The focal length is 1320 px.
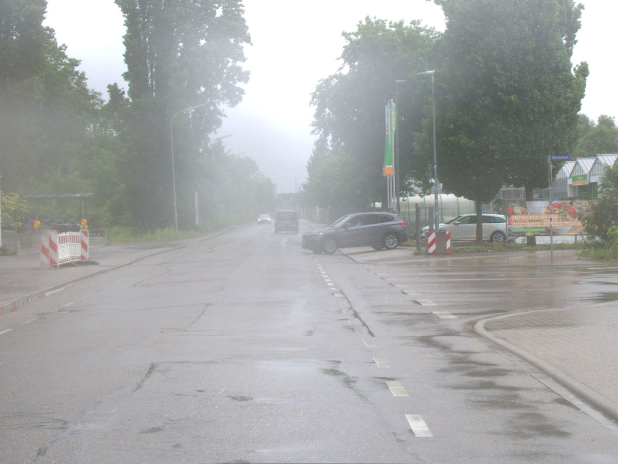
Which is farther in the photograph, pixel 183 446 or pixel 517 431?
pixel 517 431

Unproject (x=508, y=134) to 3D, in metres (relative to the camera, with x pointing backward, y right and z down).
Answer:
(-46.90, 7.06, -3.41)

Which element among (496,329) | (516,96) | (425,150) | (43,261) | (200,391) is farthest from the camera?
(425,150)

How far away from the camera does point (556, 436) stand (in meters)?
9.66

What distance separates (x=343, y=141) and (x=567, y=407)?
62.1 meters

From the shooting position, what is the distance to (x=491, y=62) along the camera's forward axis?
4680 centimetres

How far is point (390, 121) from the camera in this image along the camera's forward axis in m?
72.3

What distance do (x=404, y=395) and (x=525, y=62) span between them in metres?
36.4

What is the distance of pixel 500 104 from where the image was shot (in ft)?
154

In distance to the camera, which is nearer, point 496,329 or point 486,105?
point 496,329

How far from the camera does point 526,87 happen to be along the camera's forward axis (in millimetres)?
46562

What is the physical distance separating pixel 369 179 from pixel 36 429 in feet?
219

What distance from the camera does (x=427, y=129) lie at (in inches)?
2833

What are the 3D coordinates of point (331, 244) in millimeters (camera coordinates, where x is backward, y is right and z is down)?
(-53945, 938, 504)

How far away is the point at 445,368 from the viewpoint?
1366 centimetres

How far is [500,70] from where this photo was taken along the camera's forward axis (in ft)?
153

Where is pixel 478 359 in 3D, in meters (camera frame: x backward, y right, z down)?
(-14.73, 1.88, 1.40)

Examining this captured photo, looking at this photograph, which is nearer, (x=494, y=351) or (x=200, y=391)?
(x=200, y=391)

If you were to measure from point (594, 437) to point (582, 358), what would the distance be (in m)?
4.83

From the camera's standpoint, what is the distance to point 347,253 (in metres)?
54.2

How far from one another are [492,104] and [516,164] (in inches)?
89.6

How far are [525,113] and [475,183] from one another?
1338 cm

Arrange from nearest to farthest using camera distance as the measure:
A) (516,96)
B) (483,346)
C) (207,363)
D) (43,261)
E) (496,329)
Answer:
(207,363) < (483,346) < (496,329) < (43,261) < (516,96)
